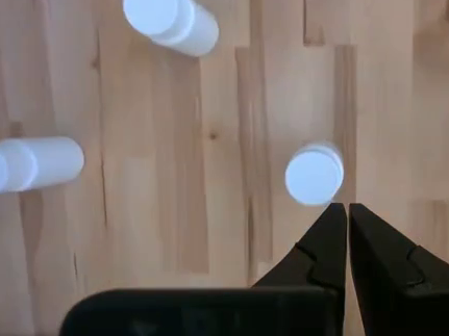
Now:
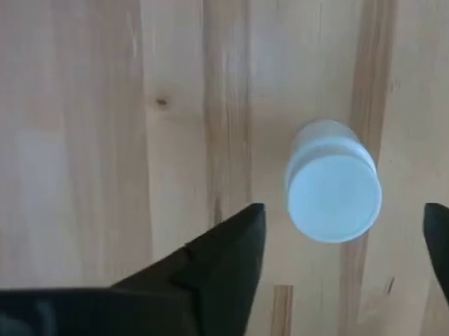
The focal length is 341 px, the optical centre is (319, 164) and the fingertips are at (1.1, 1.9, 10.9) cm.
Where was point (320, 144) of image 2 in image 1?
[306, 149]
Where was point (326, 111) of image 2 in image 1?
[318, 133]
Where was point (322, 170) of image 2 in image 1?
[303, 162]
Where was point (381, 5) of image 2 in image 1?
[346, 65]
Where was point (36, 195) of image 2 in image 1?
[135, 201]
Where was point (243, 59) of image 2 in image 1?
[262, 105]
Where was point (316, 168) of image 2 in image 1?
[299, 161]
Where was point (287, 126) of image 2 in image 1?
[292, 145]
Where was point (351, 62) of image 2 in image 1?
[331, 101]
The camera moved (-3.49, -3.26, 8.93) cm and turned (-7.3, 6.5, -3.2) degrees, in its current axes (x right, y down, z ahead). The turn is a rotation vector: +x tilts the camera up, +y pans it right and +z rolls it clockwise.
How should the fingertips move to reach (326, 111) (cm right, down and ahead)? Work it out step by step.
Match in image 1: (318, 133)
Lens distortion: small
With the camera's turn undone = (318, 133) rotated by (7.3, -6.5, 3.2) degrees = (282, 87)
Parallax in x = 282 - 326 = -44 px
Pixels from centre = 282 - 319 = -37 px
Depth = (focal length · move right - pixels from centre · move ahead) / parallax = (341 · (-3.49) - (-37) · 8.93) / (-44) = (-1190.09 - (-330.41)) / (-44) = -859.68 / (-44) = 19.5 cm
Right of the camera = (x - centre x) · depth / focal length = (326 - 319) · 19.5 / 341 = 0.4 cm
Down from the camera = (y - centre y) · depth / focal length = (111 - 164) · 19.5 / 341 = -3.0 cm
Offset = (right, down, depth) - fingertips = (0.4, -3.0, 19.5) - (1.1, 1.9, 10.9) = (-0.7, -4.9, 8.6) cm
Between the fingers? no
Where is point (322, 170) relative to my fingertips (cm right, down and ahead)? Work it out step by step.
Match in image 1: (303, 162)
Lens distortion: small
With the camera's turn undone = (303, 162) rotated by (7.3, -6.5, 3.2) degrees = (265, 116)
Parallax in x = 265 - 322 = -57 px
Pixels from centre = 265 - 319 = -54 px
Depth = (focal length · move right - pixels from centre · move ahead) / parallax = (341 · (-3.49) - (-54) · 8.93) / (-57) = (-1190.09 - (-482.22)) / (-57) = -707.87 / (-57) = 12.4 cm
Right of the camera = (x - centre x) · depth / focal length = (322 - 319) · 12.4 / 341 = 0.1 cm
Down from the camera = (y - centre y) · depth / focal length = (170 - 164) · 12.4 / 341 = 0.2 cm
Offset = (right, down, depth) - fingertips = (0.1, 0.2, 12.4) - (1.1, 1.9, 10.9) = (-1.0, -1.7, 1.5) cm
Between the fingers? no
